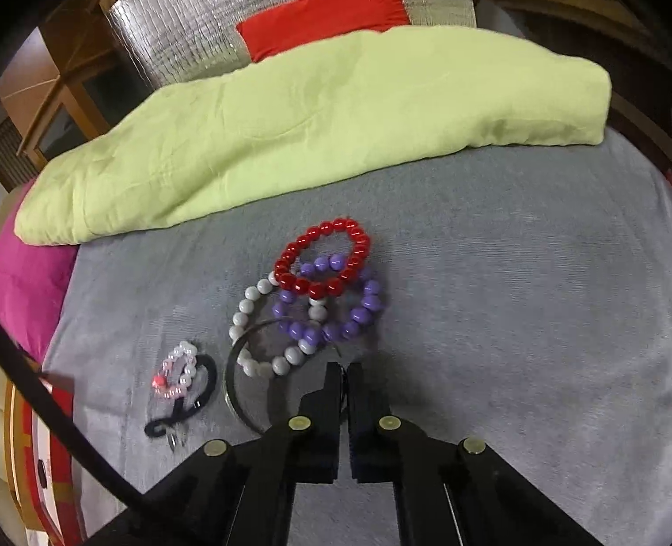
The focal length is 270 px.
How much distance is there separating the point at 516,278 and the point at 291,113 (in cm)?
21.9

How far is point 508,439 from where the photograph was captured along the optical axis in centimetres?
8.8

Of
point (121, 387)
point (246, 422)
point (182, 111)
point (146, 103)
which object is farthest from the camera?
point (146, 103)

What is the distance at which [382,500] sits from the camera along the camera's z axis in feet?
0.289

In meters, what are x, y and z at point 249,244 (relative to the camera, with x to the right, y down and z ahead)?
(-0.068, -0.024, 0.206)

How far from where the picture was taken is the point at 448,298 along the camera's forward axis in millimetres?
137

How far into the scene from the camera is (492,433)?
9.2cm

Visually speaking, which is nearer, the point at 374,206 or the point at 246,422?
the point at 246,422

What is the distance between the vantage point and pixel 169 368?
0.160 metres

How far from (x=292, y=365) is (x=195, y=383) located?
73 millimetres

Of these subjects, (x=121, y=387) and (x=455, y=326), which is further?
(x=121, y=387)

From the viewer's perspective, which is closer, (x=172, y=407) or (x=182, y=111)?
(x=172, y=407)

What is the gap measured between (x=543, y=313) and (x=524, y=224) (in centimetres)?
6.6

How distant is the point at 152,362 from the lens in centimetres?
17.0

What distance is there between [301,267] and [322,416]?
0.092 meters

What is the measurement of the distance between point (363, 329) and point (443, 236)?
0.257 feet

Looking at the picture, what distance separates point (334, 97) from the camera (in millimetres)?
213

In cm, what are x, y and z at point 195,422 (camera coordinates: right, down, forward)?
(-8.9, 9.1, 13.3)

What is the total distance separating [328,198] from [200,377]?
161mm

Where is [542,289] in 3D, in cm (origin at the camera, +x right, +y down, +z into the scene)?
(11.9, 0.6, 12.3)

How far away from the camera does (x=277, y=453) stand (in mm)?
60

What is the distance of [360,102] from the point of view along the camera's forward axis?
0.206 meters

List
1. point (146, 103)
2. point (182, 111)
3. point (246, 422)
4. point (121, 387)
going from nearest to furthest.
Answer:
point (246, 422), point (121, 387), point (182, 111), point (146, 103)
